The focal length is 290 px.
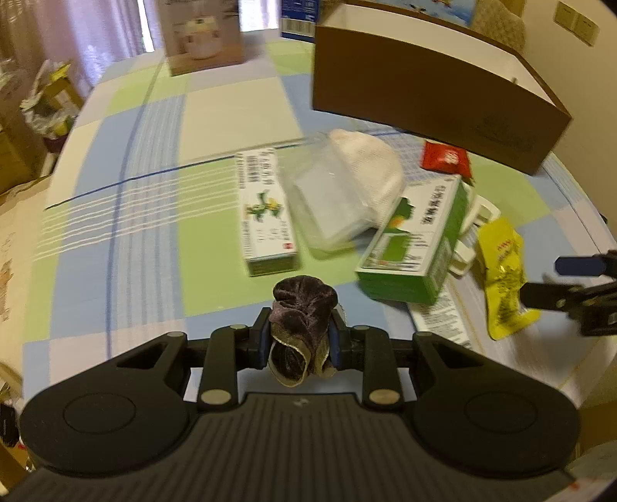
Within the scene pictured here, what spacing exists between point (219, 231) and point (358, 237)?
0.396ft

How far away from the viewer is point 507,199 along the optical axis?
0.918 ft

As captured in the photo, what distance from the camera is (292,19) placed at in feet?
1.485

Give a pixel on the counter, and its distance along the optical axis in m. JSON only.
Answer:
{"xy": [127, 239], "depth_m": 0.238}

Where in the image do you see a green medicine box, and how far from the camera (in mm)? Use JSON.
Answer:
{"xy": [420, 247], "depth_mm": 180}

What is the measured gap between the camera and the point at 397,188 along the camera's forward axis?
9.40 inches

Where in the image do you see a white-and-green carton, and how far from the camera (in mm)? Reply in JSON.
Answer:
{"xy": [266, 208], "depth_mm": 226}

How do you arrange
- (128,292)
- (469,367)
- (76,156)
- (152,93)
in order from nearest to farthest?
(469,367) → (128,292) → (76,156) → (152,93)

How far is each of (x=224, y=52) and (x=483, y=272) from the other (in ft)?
1.593

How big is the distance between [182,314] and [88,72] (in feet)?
5.257

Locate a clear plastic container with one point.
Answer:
(327, 200)

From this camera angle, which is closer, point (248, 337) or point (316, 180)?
point (248, 337)

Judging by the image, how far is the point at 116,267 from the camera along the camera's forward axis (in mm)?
221

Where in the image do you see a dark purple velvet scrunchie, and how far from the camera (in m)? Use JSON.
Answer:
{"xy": [302, 309], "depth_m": 0.139}

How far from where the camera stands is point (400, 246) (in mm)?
192

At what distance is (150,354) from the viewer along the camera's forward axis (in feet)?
0.271

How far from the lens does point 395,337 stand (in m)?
0.199

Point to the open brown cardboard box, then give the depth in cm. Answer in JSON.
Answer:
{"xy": [432, 96], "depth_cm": 27.7}

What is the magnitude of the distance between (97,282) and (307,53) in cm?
49.5

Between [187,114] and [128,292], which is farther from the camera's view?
[187,114]

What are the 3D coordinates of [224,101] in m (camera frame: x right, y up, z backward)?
(-0.106, 0.199, -0.354)

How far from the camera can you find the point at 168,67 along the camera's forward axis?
0.425 meters

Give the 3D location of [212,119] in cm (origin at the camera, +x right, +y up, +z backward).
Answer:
(-11.4, 16.0, -33.1)
